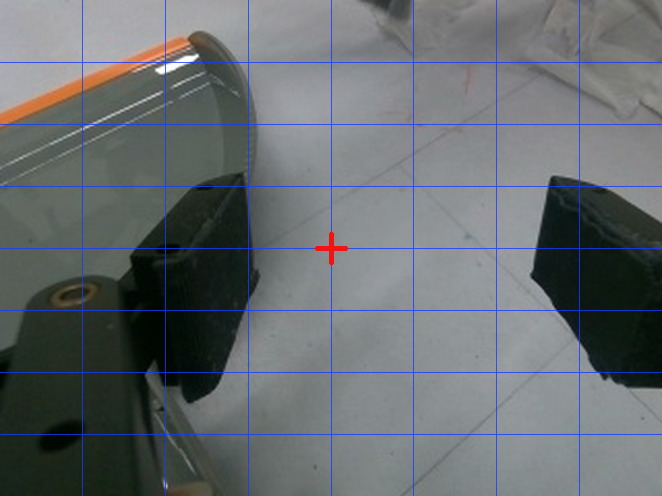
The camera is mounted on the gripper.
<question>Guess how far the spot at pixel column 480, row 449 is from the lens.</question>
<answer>129mm.</answer>
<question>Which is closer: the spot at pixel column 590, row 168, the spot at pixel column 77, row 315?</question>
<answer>The spot at pixel column 77, row 315.</answer>
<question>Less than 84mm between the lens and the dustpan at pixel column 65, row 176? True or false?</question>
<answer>False.</answer>
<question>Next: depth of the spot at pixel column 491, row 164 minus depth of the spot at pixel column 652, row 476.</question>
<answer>59mm.</answer>
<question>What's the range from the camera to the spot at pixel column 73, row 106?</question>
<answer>208mm.</answer>
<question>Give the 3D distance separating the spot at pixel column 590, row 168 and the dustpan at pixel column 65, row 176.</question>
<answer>214mm.</answer>
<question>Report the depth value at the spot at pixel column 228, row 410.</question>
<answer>142mm.</answer>
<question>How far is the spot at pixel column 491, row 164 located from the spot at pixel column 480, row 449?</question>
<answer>109mm.</answer>
